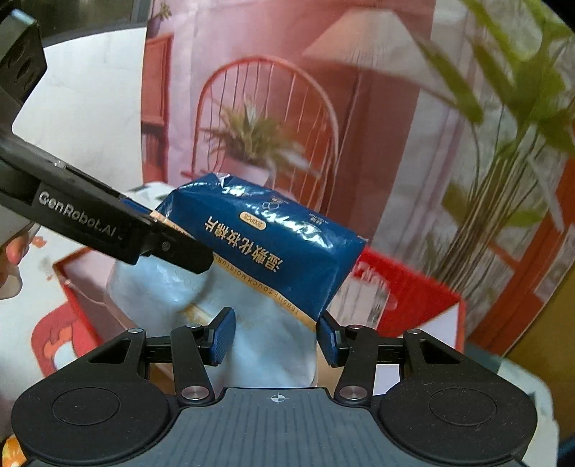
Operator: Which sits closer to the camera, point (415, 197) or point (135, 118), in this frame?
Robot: point (415, 197)
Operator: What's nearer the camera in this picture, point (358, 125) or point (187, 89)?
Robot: point (358, 125)
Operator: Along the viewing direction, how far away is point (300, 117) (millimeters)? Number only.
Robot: 514
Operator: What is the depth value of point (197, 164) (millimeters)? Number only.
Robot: 757
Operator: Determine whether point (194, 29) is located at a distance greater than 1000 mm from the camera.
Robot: no
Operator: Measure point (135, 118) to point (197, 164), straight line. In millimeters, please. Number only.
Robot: 562
